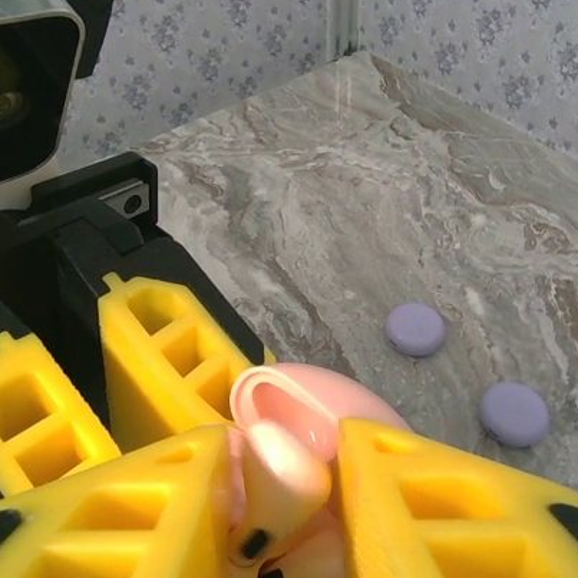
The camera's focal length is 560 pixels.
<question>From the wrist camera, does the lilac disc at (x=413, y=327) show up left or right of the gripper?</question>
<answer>Right, as far as I can tell.</answer>
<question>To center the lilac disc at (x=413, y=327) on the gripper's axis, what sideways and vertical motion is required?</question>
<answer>Move 11.6 cm to the right and 20.0 cm down.</answer>
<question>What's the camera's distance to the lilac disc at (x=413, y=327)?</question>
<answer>Roughly 47.4 cm from the viewpoint.</answer>
